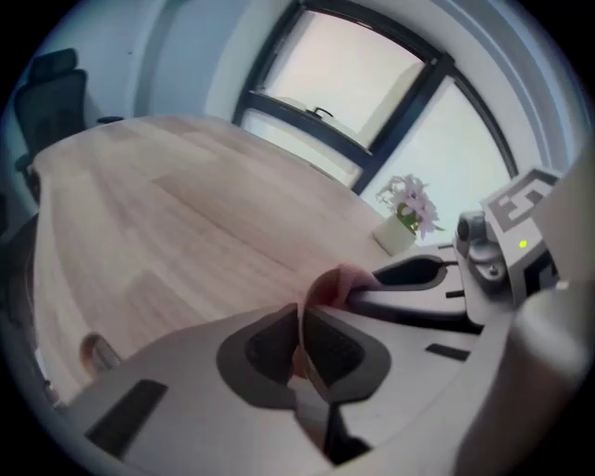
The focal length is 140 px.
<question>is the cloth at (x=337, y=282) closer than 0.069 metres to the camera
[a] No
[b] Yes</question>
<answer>a</answer>
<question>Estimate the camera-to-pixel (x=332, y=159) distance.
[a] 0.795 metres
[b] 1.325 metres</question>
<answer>a</answer>
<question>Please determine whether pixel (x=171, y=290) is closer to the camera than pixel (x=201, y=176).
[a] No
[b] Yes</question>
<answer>b</answer>
